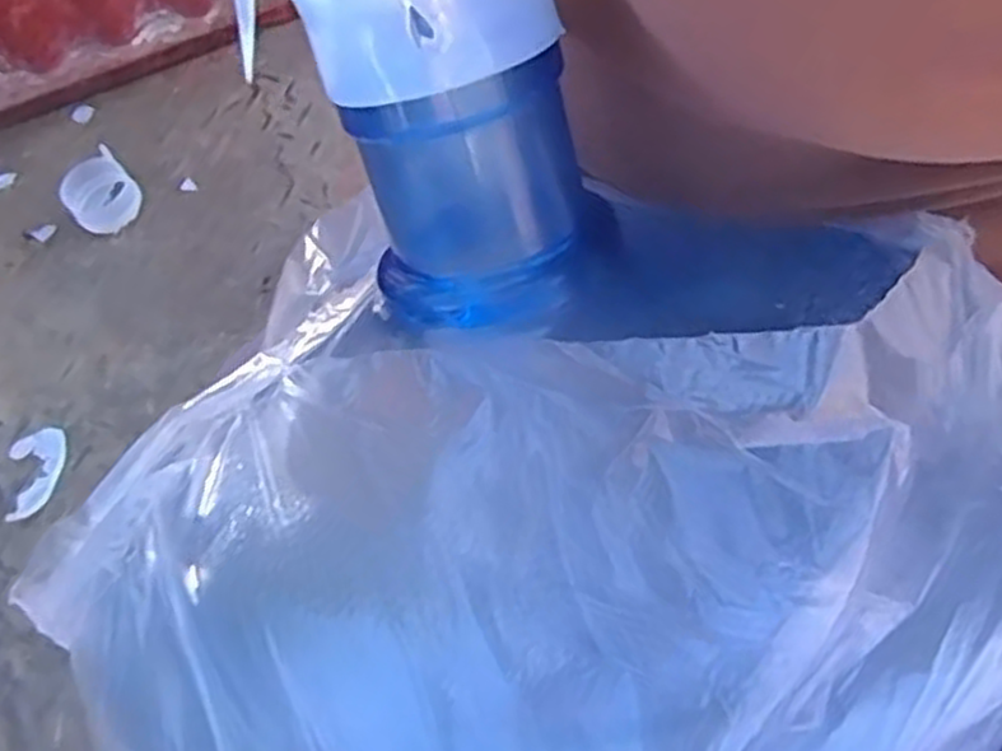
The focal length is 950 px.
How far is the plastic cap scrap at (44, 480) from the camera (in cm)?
68.0
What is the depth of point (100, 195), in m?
0.789
